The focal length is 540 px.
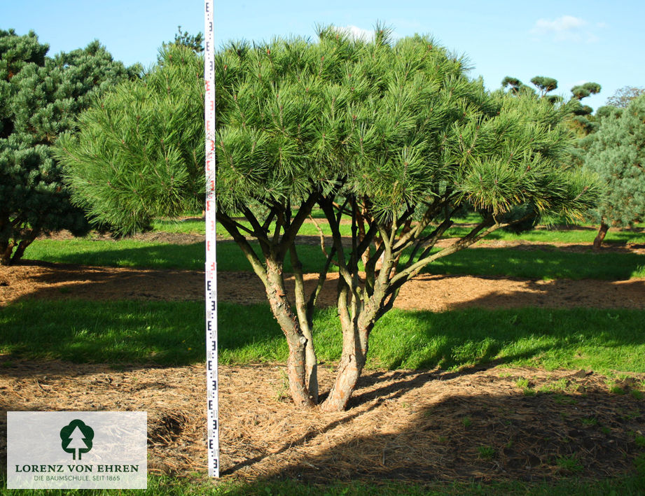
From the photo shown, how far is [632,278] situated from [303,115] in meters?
10.3

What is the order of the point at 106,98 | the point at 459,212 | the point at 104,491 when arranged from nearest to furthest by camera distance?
the point at 104,491, the point at 106,98, the point at 459,212

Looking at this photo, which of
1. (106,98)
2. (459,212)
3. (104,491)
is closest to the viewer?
(104,491)

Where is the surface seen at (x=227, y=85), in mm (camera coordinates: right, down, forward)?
(-724, -1235, 4133)

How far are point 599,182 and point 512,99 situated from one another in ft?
3.32

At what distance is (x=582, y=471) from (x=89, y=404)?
13.1 feet

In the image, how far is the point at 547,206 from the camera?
4188mm

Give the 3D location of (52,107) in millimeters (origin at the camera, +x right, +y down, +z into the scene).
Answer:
(-4185, -2179, 8414)

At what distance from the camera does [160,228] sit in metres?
19.9

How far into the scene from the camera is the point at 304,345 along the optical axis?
15.8 ft

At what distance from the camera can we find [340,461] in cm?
407

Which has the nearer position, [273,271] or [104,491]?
[104,491]

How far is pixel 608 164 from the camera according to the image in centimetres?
1296

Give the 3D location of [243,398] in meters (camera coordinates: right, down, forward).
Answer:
(-0.76, 1.45, 5.25)

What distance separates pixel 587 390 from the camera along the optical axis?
218 inches

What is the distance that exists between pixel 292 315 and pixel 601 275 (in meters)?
9.17

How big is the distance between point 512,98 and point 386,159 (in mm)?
1652

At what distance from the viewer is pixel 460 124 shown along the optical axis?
159 inches

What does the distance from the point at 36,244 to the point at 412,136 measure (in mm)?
14477

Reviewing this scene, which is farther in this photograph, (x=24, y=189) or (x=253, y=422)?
(x=24, y=189)

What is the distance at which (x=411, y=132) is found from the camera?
12.5 ft

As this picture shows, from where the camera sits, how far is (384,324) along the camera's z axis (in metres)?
7.89

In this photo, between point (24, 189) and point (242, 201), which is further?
point (24, 189)
